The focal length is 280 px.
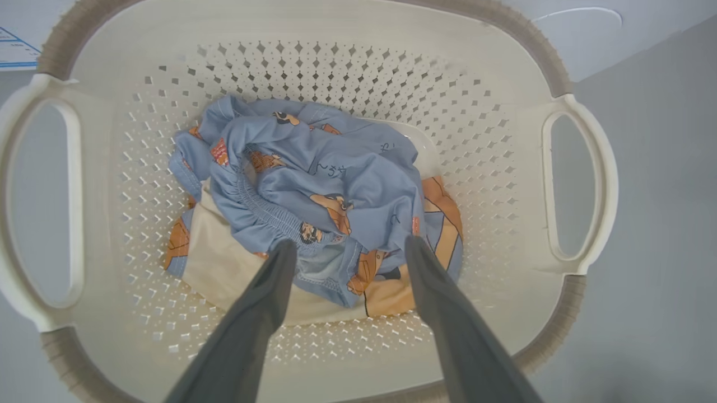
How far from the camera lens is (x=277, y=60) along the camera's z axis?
0.188 metres

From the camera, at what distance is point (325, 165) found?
0.211 metres

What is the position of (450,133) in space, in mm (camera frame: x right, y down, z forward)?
(84, -57, 252)

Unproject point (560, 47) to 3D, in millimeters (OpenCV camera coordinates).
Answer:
(175, -129, 231)

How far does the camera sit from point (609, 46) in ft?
0.753

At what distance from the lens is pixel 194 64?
0.565 ft

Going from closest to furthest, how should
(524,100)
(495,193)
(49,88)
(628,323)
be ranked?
(49,88), (524,100), (495,193), (628,323)

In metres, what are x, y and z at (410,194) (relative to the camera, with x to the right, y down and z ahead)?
(0.040, -0.001, 0.208)

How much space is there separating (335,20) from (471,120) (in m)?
0.130

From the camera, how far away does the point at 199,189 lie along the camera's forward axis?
8.18 inches

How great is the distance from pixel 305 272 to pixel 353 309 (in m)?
0.047

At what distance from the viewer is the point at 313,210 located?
0.197 m

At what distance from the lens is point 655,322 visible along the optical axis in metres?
0.334

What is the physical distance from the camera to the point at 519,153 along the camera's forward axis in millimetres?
195

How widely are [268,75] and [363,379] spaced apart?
210 millimetres

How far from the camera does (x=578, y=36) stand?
0.213 meters

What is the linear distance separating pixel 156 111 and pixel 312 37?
11.0 centimetres

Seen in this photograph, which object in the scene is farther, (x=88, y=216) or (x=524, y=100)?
(x=524, y=100)

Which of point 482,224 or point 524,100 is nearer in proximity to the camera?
point 524,100

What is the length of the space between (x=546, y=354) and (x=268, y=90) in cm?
25.5

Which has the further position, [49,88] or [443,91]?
[443,91]

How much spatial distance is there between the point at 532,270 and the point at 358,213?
0.124m

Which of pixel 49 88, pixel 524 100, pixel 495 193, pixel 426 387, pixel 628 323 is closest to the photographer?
pixel 49 88
